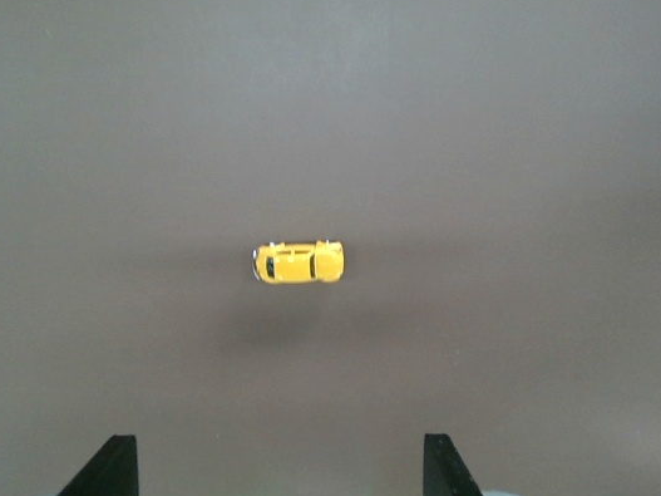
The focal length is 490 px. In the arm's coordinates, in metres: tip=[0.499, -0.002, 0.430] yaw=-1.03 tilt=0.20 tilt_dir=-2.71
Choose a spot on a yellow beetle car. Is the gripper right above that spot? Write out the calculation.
Yellow beetle car: pixel (279, 264)
Going straight down, the gripper lands at: (310, 205)
Gap right in the picture ~ -0.037 m
Gap up in the picture ~ -0.062 m
Picture right, in the arm's axes = (cos(yaw), sin(yaw)) = (cos(-1.03), sin(-1.03)) = (0.515, -0.857)
Picture up, in the arm's axes = (-sin(yaw), cos(yaw)) = (0.857, 0.515)
Move = gap right * picture right + gap up * picture up = -0.037 * (0.515, -0.857) + (-0.062) * (0.857, 0.515) = (-0.072, 0.000) m
Target = tip + move = (0.499, -0.002) + (-0.072, 0.000) = (0.427, -0.002) m
Distance to move = sqrt((-0.072)**2 + 0.000**2) = 0.072 m
Lined up (within 0.02 m)? 0.072 >= 0.02, so no
